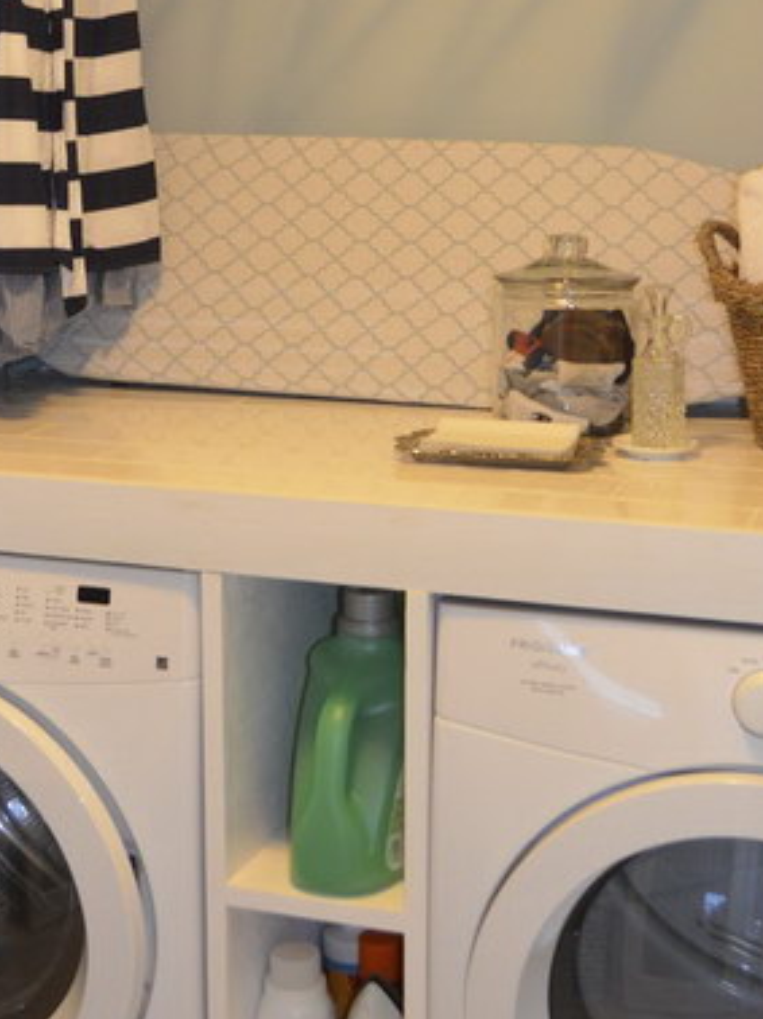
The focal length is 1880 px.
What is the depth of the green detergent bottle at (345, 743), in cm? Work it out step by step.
Edges: (345, 589), (345, 900)
Real size ~ 33.0 cm
Size in the image = 900 - 589 = 311 px
Distance = focal length * real size / size in the image = 1880 * 33.0 / 311 = 199.5 cm
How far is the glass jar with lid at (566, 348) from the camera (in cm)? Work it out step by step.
Edges: (566, 235), (566, 421)
Real size ~ 22.0 cm
Size in the image = 421 - 235 = 186 px
Distance = focal length * real size / size in the image = 1880 * 22.0 / 186 = 222.4 cm
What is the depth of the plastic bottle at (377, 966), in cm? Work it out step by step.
Edges: (398, 935), (396, 1008)
Real size ~ 8.2 cm
Size in the image = sqrt((398 - 396)**2 + (1008 - 935)**2) = 73 px
Distance = focal length * real size / size in the image = 1880 * 8.2 / 73 = 211.2 cm
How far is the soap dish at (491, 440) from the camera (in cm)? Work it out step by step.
Edges: (396, 437), (585, 447)
Real size ~ 20.5 cm
Size in the image = sqrt((585 - 396)**2 + (447 - 437)**2) = 189 px
Distance = focal length * real size / size in the image = 1880 * 20.5 / 189 = 203.9 cm
